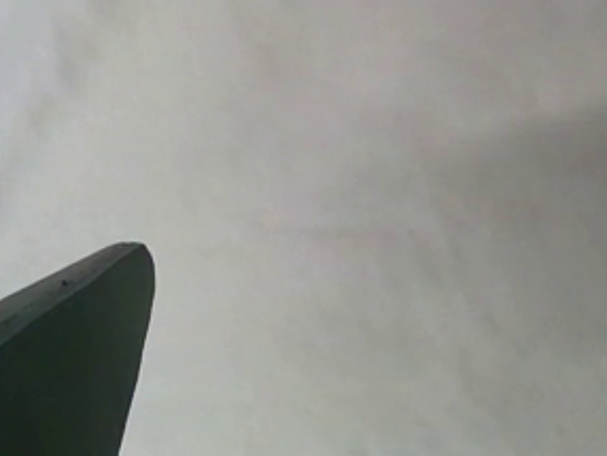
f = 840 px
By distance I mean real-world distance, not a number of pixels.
The spot at pixel (310,181) lies at a distance from the spot at pixel (315,414) of about 80 mm.
Between the spot at pixel (130,395) and the spot at pixel (310,181), the one lying at greater depth is the spot at pixel (310,181).
The spot at pixel (287,73) sits 240 mm from the camera.
Measured from the camera, the spot at pixel (574,230) is 209 mm away.
Of the pair the spot at pixel (540,215) and the spot at pixel (315,414), the one farther out is the spot at pixel (315,414).
From where the picture was taken, the spot at pixel (287,45) is about 237 mm away.
The straight-line distance between the spot at pixel (574,230) and the spot at pixel (130,395) is 119 mm.
